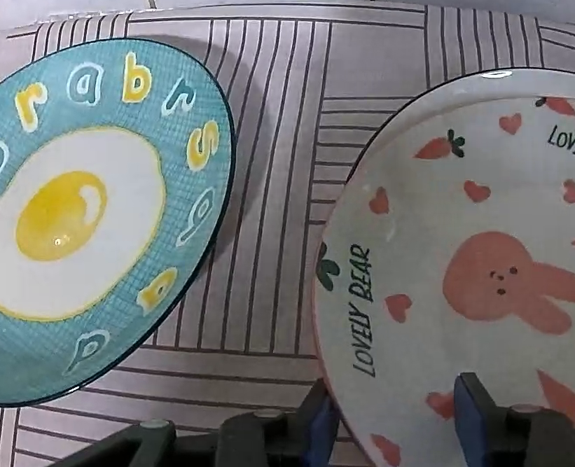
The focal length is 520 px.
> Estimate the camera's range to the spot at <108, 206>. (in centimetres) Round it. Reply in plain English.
That's 25 centimetres.
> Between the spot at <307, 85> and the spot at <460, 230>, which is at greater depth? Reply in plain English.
The spot at <307, 85> lies farther out.
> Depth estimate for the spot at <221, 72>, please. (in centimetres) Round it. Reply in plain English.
Looks like 29 centimetres.
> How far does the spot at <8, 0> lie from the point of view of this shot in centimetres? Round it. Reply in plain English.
Estimated at 33 centimetres.
